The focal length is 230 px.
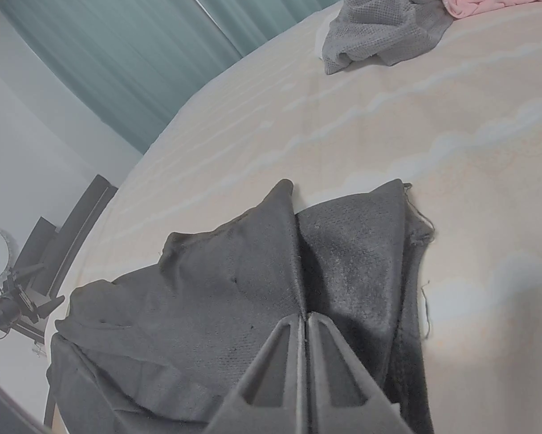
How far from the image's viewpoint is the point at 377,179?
0.12 m

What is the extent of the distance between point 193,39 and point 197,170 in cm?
156.6

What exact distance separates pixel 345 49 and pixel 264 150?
0.14 m

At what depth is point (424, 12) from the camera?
0.512 feet

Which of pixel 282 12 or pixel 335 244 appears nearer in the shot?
pixel 335 244

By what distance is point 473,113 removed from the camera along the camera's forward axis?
99 mm

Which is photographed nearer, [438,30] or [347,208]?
[347,208]

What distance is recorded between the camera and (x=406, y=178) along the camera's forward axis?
0.11m

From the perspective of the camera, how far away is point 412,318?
76 millimetres

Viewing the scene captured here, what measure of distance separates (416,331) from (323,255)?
0.05 meters

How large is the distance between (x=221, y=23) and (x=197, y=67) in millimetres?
397

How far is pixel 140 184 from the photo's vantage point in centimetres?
57.8

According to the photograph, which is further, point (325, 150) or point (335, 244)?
point (325, 150)

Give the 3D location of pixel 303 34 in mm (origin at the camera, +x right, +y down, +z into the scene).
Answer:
(81, -535, 553)

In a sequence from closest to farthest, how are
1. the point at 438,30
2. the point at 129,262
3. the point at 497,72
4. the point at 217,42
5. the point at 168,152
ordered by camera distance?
the point at 497,72, the point at 438,30, the point at 129,262, the point at 168,152, the point at 217,42

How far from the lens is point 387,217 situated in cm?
9.3

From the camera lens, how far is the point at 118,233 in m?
0.45

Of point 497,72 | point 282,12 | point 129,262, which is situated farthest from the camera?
point 282,12

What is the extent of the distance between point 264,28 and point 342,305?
159.3 cm

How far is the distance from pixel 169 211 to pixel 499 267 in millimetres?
332

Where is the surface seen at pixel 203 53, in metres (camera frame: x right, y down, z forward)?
(-0.506, -1.133, 1.381)

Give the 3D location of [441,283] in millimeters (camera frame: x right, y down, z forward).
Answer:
(68, 28, 77)

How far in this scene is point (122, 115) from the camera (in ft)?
6.65
